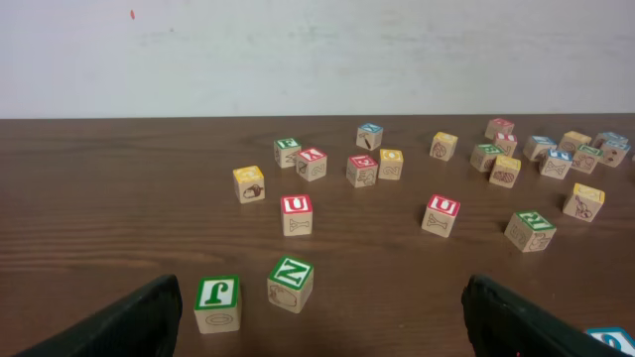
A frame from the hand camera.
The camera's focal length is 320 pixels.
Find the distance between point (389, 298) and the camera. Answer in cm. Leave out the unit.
28.0
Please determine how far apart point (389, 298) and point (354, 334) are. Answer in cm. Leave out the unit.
4.7
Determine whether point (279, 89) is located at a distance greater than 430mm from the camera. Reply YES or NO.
YES
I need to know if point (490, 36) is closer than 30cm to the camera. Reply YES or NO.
NO
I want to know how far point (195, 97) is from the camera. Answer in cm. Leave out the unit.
56.9
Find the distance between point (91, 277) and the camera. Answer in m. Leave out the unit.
0.285
